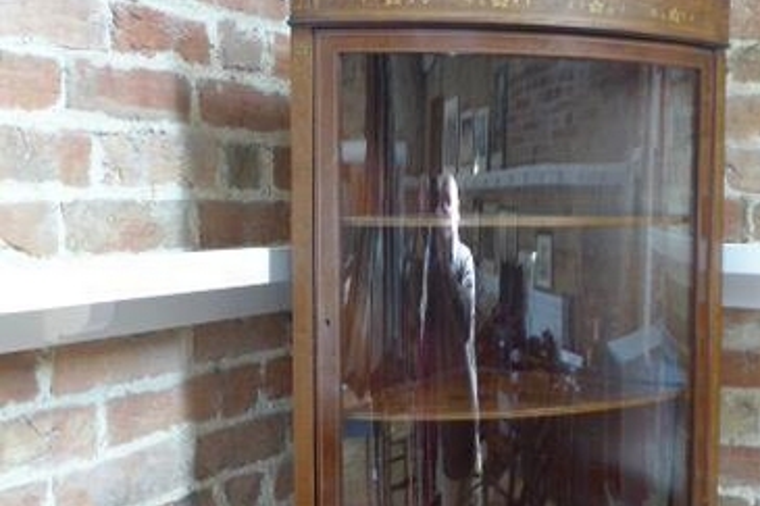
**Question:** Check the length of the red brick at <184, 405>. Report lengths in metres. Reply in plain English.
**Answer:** About 0.20 m, I think.

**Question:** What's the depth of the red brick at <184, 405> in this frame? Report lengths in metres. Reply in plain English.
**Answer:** Close to 2.13 m.

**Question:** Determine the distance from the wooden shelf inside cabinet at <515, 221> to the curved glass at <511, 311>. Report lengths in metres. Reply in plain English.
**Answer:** About 0.12 m apart.

